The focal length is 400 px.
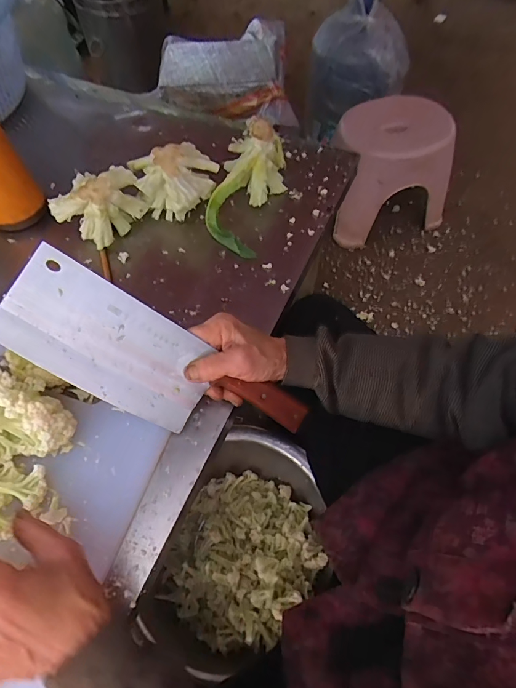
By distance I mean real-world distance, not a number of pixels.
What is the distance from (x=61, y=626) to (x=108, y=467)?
0.458ft

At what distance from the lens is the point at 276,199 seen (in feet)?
1.898

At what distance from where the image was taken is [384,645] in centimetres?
33.2

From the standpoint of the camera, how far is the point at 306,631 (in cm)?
40.1

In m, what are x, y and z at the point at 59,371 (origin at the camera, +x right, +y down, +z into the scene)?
(-0.174, 0.024, 0.346)

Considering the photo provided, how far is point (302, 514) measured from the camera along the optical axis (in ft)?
2.607

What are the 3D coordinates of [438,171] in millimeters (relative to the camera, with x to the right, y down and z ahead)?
(505, -484, 1111)

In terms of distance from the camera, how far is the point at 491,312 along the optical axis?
1090 mm

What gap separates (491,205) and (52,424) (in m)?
1.408

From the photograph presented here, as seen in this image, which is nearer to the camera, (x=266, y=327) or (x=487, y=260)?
(x=266, y=327)

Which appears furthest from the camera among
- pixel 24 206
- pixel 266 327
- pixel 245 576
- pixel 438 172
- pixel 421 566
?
pixel 438 172

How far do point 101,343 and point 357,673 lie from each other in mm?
361

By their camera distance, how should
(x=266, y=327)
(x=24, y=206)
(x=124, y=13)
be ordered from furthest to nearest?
(x=124, y=13) → (x=24, y=206) → (x=266, y=327)

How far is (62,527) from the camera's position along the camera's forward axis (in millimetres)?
350

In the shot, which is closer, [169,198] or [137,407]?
[137,407]

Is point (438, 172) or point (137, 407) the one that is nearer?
point (137, 407)

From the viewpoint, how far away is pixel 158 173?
19.75 inches

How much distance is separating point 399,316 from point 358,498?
73.5 cm

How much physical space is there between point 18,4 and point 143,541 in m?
1.823

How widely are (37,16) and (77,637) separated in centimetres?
185.2

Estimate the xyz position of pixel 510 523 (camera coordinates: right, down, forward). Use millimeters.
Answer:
(157, 111, 246)

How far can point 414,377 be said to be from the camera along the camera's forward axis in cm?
38.0

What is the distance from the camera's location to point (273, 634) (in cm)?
65.7
